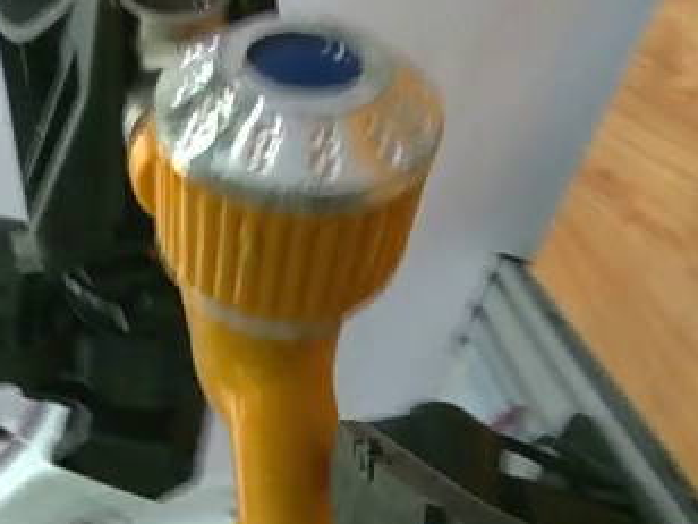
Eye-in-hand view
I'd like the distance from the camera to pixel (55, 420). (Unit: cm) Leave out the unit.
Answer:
43.7
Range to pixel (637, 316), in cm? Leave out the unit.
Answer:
59.1
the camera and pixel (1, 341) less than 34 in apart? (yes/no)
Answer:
Yes
